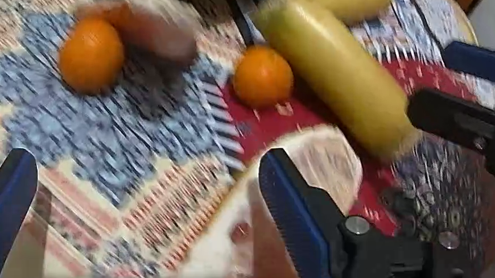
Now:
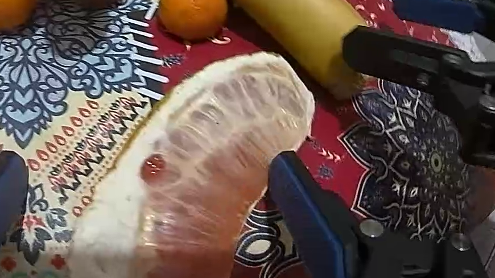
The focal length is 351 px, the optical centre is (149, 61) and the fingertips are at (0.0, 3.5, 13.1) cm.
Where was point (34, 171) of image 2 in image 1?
[129, 229]
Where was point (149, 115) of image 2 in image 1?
[233, 183]
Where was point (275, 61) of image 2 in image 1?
[333, 134]
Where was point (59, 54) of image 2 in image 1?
[142, 118]
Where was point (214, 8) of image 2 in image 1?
[282, 81]
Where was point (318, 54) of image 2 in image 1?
[369, 127]
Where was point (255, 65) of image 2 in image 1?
[318, 138]
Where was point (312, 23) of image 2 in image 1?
[366, 99]
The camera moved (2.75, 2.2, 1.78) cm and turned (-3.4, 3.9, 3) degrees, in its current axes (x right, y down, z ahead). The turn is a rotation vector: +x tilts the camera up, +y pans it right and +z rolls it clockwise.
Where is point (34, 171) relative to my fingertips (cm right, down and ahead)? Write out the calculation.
Match in image 1: (129, 229)
Lens distortion: too large to triangulate
Depth: about 11.8 cm
Right of the camera: about -4.2 cm
Down from the camera: about 4.0 cm
From the fingertips = (right, down, depth) - fingertips = (-4.2, 4.0, 11.8) - (0.0, 3.5, 13.1) = (-4.2, 0.5, -1.3) cm
Between the fingers? maybe
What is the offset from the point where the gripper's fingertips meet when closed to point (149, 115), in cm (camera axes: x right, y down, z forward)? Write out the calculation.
Match in image 1: (233, 183)
Lens distortion: too large to triangulate
Depth: about 11.5 cm
Right of the camera = (x - centre x) * depth / focal length = (149 - 149) * 11.5 / 351 = 0.0 cm
Down from the camera = (y - centre y) * depth / focal length = (115 - 61) * 11.5 / 351 = 1.8 cm
From the fingertips = (right, down, depth) - fingertips = (0.0, 1.8, 11.5) - (0.0, 3.5, 13.1) = (0.0, -1.7, -1.6) cm
Between the fingers? no
